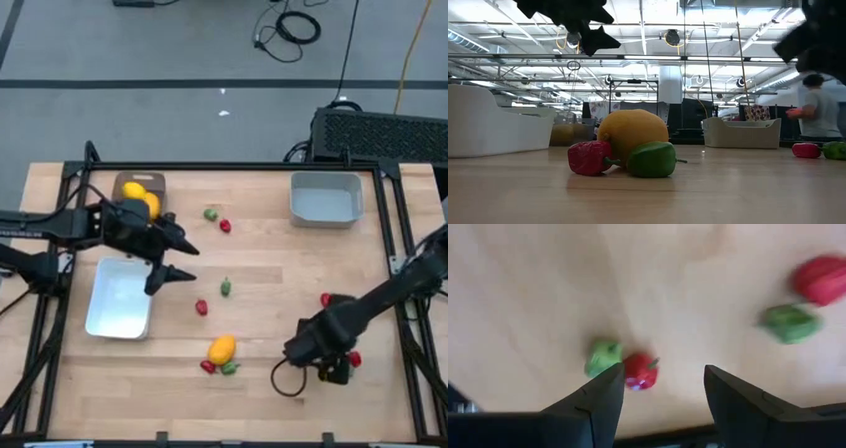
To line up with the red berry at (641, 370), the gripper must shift left.
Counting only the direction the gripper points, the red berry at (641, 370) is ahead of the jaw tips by 5.3 centimeters.
